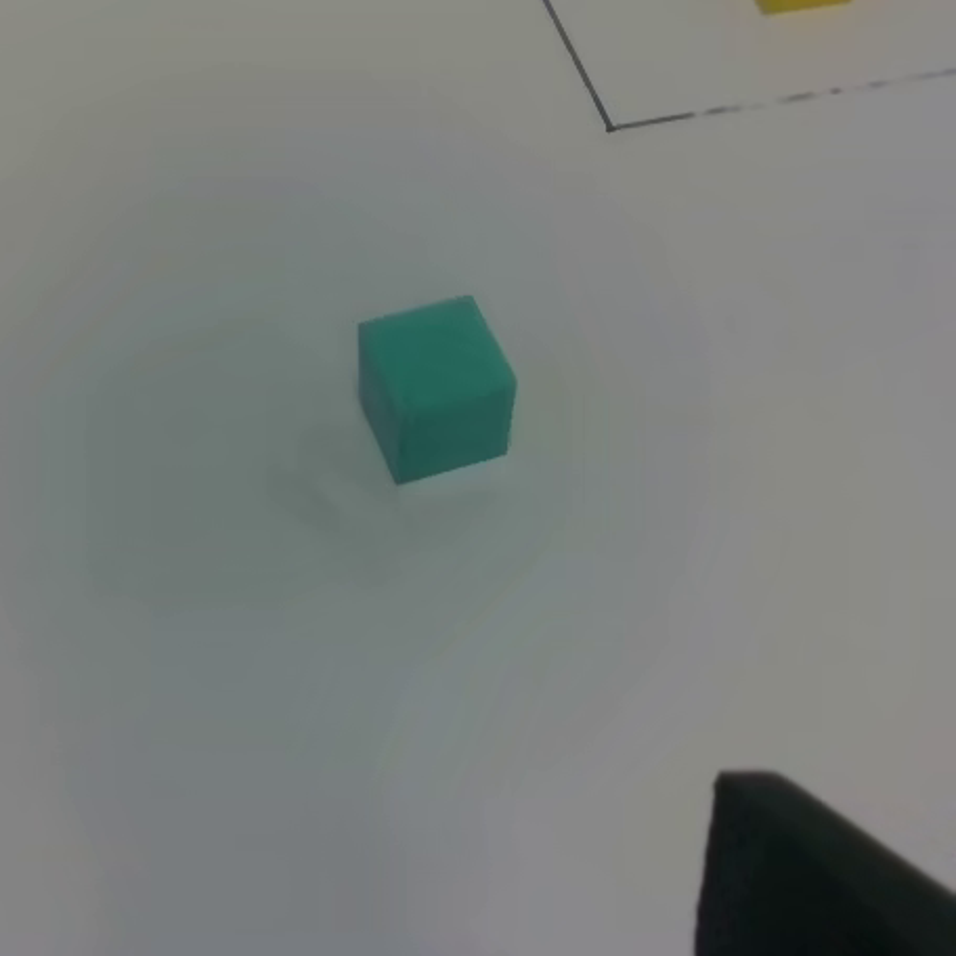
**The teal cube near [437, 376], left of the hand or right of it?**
right

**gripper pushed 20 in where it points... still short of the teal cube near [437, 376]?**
nope

